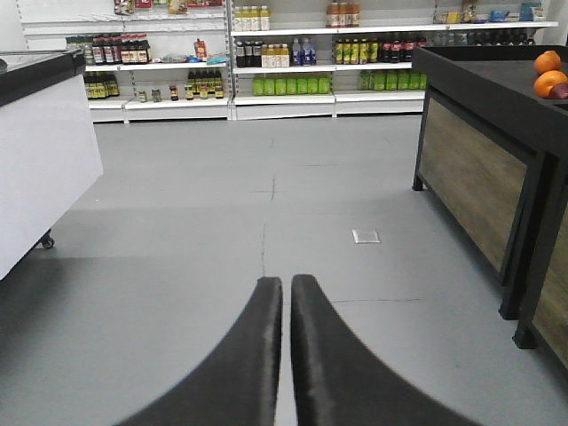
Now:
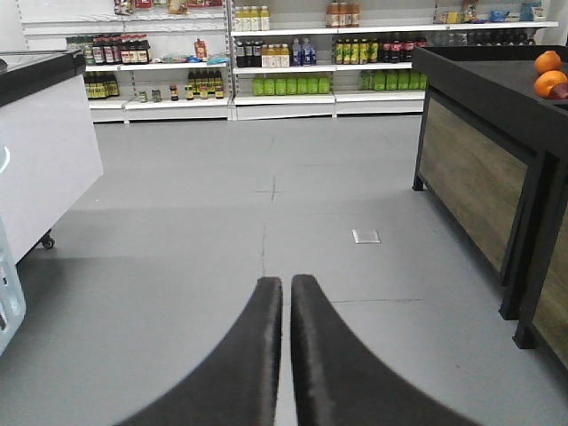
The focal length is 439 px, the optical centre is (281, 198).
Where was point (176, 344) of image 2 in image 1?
[175, 344]
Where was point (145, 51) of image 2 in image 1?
[145, 50]
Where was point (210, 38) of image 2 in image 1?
[210, 38]
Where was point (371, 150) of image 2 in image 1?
[371, 150]
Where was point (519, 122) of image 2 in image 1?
[519, 122]
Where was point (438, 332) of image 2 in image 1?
[438, 332]
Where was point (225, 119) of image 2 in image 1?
[225, 119]
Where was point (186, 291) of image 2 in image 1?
[186, 291]
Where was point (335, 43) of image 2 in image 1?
[335, 43]
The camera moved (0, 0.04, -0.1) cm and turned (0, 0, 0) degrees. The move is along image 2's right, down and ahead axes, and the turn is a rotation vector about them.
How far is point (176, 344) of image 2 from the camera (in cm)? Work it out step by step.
Same point in image 1: (175, 344)
Lens distortion: small
Without the rotation = (175, 344) rotated by (0, 0, 0) degrees = (175, 344)
Shift in x = 175 − 176 = -1 px, too small to triangulate
Estimated depth ≈ 144.2 cm
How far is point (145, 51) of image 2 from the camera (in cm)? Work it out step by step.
Same point in image 1: (145, 50)
Lens distortion: small
Without the rotation = (145, 50) rotated by (0, 0, 0) degrees = (145, 50)
Shift in y = 50 − 51 = -1 px, too small to triangulate
Estimated depth ≈ 386.2 cm
